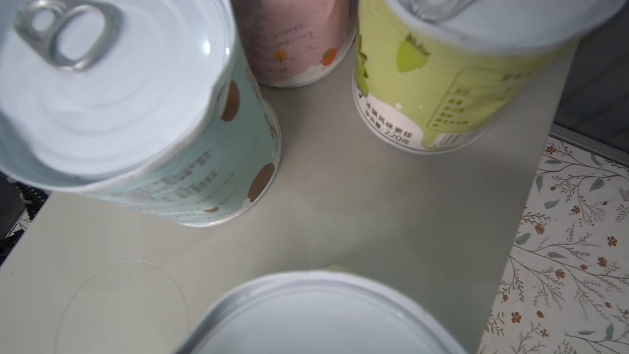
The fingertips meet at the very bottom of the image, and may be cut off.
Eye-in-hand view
side offset from the gripper to the pink can = left: 1.0 centimetres
tool tip to the silver pull-tab lid at x=65, y=6 = 13.1 centimetres
the pink can approach depth from the fingertips = 6.0 centimetres
the pink can vertical misalignment, end effector frame = up: 10.3 centimetres
